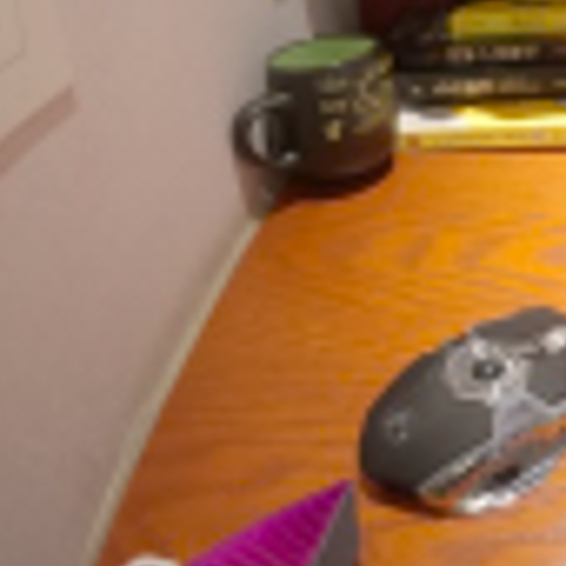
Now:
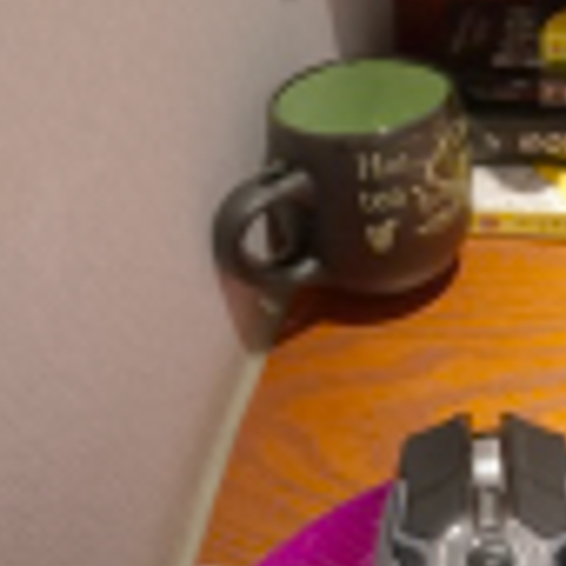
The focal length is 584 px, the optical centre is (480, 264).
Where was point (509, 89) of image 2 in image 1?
[428, 56]
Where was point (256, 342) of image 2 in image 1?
[256, 212]
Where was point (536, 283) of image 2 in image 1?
[443, 173]
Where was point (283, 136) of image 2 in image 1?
[274, 76]
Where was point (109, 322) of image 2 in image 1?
[174, 153]
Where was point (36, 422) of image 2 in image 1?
[131, 183]
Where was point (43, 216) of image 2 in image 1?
[149, 84]
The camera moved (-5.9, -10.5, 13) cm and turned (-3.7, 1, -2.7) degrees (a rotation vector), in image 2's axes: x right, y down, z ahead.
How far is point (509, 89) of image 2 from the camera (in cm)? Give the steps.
Same point in image 1: (428, 56)
Lens distortion: too large to triangulate
Depth by eye ≈ 31.8 cm
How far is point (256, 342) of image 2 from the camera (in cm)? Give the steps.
Same point in image 1: (256, 212)
Lens distortion: too large to triangulate
Depth by eye ≈ 25.5 cm
